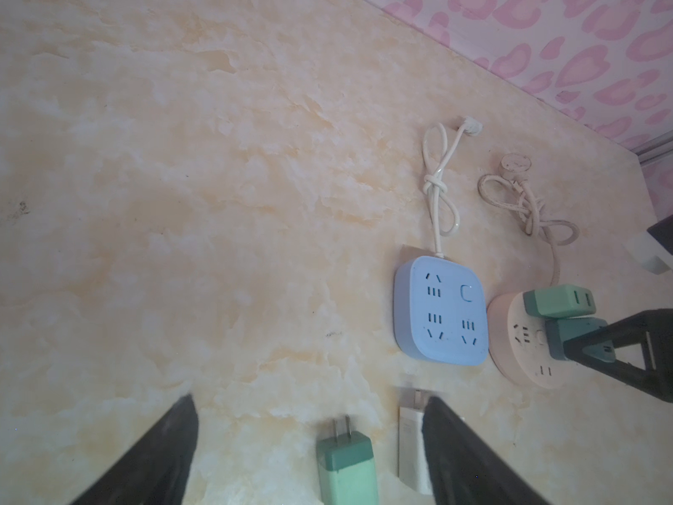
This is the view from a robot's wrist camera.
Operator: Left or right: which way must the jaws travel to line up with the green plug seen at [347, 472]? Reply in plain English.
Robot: Easy: right.
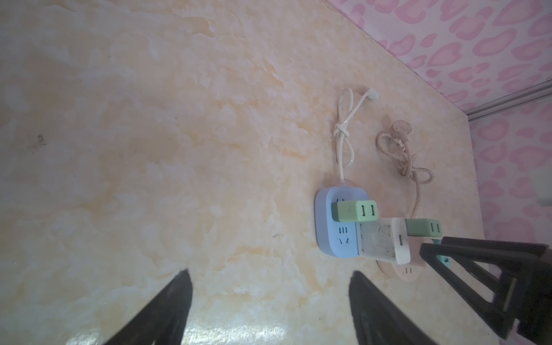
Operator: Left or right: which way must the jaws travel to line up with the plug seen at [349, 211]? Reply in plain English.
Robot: Easy: right.
